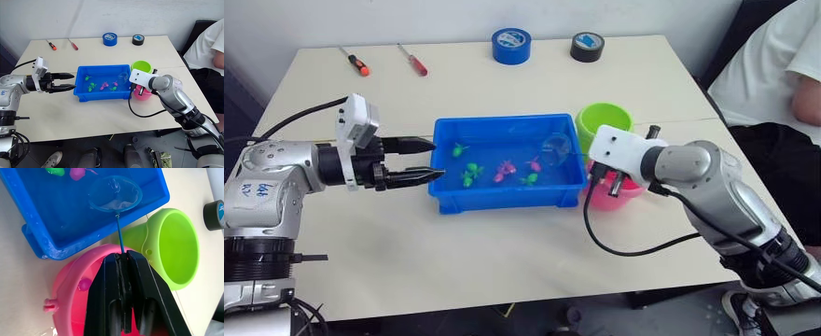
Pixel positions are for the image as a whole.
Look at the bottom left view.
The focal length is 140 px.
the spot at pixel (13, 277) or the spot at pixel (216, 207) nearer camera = the spot at pixel (13, 277)
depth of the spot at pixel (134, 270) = 6.9 centimeters
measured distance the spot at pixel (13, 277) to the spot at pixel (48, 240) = 7.3 centimeters
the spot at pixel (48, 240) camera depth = 12.3 centimeters
